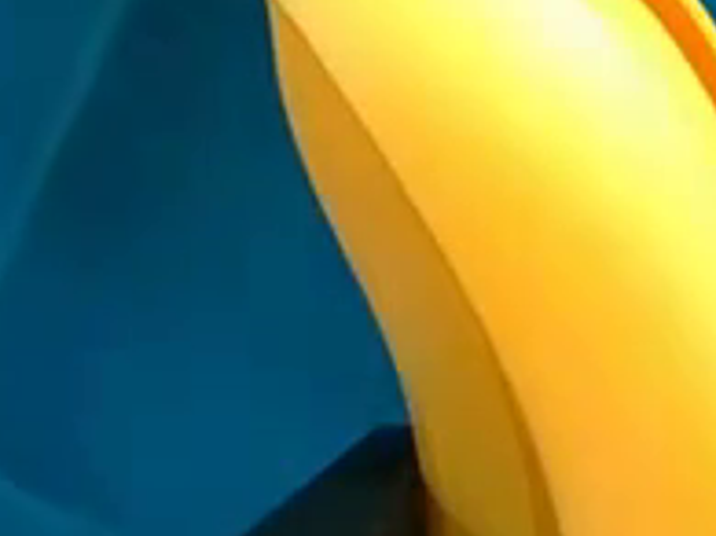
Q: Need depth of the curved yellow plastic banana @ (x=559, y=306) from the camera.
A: about 81 mm
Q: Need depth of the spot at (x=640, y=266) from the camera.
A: about 80 mm
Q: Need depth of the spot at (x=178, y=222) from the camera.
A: about 194 mm
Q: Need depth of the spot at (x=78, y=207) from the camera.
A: about 197 mm
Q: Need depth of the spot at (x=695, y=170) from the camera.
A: about 80 mm
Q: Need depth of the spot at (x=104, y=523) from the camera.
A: about 197 mm
